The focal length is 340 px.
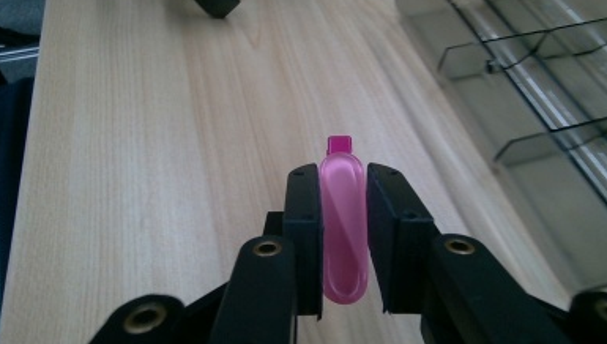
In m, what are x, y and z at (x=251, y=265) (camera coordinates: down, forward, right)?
(0.017, 0.064, -0.010)

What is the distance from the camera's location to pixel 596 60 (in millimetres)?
202

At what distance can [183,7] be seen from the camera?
0.743ft

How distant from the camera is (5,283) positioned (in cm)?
15.3

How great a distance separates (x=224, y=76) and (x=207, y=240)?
3.79 inches

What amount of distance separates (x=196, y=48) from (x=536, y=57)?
0.205 metres

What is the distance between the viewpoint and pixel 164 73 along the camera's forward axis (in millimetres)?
197

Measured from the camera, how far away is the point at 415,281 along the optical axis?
75 millimetres

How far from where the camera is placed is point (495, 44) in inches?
7.44

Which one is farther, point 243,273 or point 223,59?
point 223,59

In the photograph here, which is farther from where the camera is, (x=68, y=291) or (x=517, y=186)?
(x=517, y=186)

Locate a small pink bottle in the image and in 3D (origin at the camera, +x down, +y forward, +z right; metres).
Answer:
(342, 223), at (0.014, 0.093, 0.011)

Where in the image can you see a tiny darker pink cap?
(339, 144)

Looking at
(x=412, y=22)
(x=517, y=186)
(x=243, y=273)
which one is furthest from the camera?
(x=412, y=22)

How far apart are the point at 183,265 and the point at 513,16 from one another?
24.7 cm

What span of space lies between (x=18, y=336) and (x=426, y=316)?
0.147 meters

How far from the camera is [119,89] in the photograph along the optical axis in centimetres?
19.1

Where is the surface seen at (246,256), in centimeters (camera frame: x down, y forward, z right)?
(1.6, 6.6, -1.1)

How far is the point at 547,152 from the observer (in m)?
0.171
